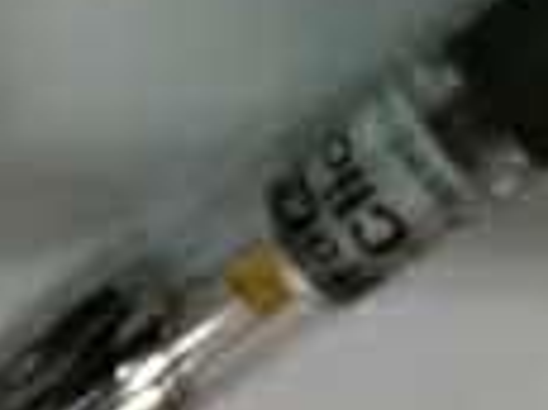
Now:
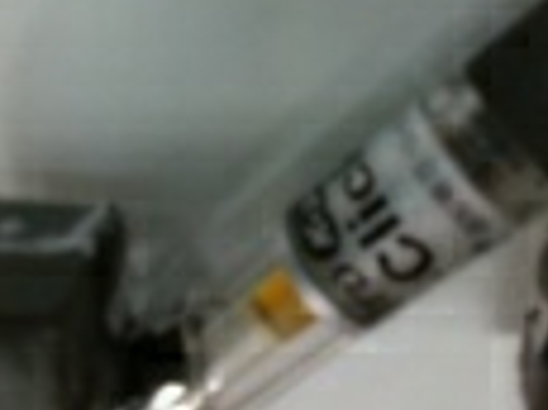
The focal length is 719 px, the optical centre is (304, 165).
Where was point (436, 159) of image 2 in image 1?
[412, 131]
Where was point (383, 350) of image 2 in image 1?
[366, 329]
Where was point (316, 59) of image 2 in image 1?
[298, 37]
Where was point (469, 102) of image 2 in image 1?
[448, 78]
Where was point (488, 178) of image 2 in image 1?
[464, 153]
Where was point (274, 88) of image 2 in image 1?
[256, 66]
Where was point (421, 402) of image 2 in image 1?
[404, 382]
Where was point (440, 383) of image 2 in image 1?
[422, 363]
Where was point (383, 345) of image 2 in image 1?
[366, 325]
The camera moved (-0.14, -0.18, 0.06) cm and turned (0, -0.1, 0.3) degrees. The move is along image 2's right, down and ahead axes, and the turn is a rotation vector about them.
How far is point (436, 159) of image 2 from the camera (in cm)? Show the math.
Match in image 1: (412, 131)
Lens distortion: small
With the camera's turn undone = (412, 131) rotated by (0, 0.1, -0.3) degrees = (413, 130)
Shift in y = 130 - 159 = -29 px
Pixels from centre = 130 - 165 = -35 px
Depth = (focal length × move down - pixels from centre × move ahead) / shift = (719 × (-0.18) - (-35) × 0.06) / (-29) = (-129.42 - (-2.1)) / (-29) = -127.32 / (-29) = 4.4 cm
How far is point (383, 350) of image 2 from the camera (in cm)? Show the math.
Match in image 1: (366, 329)
Lens distortion: small
With the camera's turn undone = (366, 329) rotated by (0, 0.1, -0.3) degrees = (368, 329)
Shift in y = 329 - 350 = -21 px
Pixels from centre = 329 - 165 = 164 px
Depth = (focal length × move down - pixels from centre × move ahead) / shift = (719 × (-0.18) - 164 × 0.06) / (-21) = (-129.42 - 9.84) / (-21) = -139.26 / (-21) = 6.6 cm
